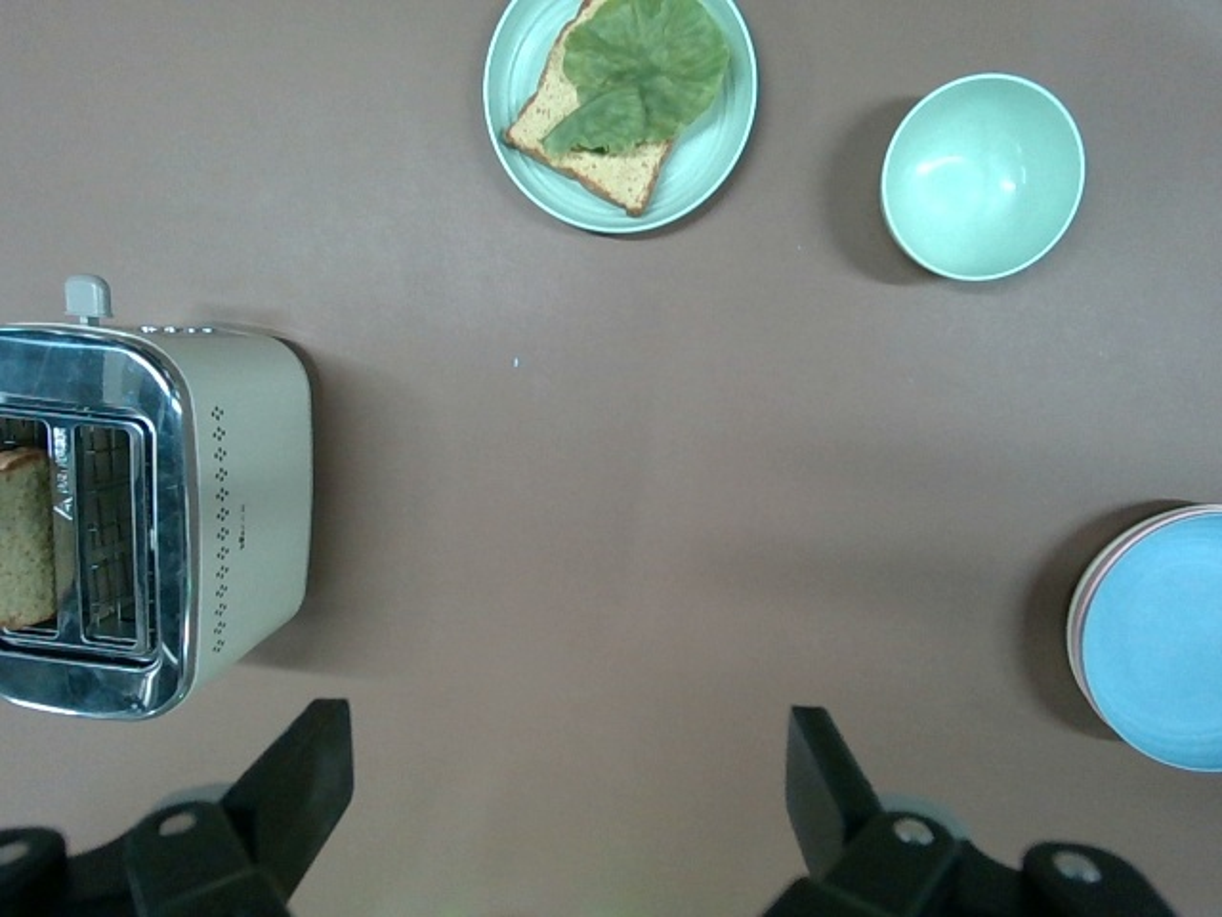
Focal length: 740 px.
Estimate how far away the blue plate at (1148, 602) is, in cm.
59.5
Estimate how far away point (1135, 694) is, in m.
0.586
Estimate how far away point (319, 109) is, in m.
0.567
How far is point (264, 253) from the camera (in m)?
0.588
